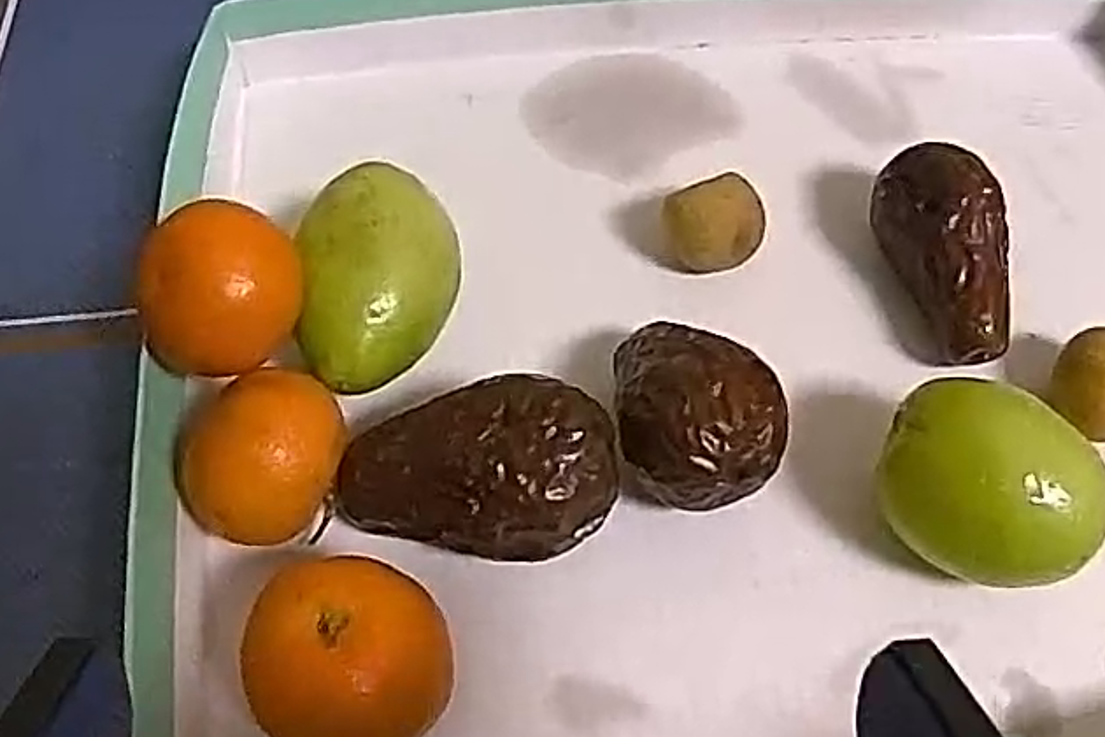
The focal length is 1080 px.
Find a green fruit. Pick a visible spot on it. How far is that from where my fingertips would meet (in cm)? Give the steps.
Where the fingertips would meet: at (495, 661), depth ≈ 12.9 cm
Green fruit: at (379, 248), depth ≈ 21.9 cm
Ahead = object depth - fingertip depth = 21.9 - 12.9 = 9.0 cm
Right of the fingertips ≈ -2.3 cm
Down from the fingertips ≈ -6.0 cm
Total distance = √(ahead² + right² + down²) = √(9.0² + (-2.3)² + (-6.0)²) = 11.1 cm
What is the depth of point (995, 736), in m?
0.087
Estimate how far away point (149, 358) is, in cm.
21.5
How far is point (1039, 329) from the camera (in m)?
0.242
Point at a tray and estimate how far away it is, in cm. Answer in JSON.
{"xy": [651, 692], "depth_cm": 19.9}
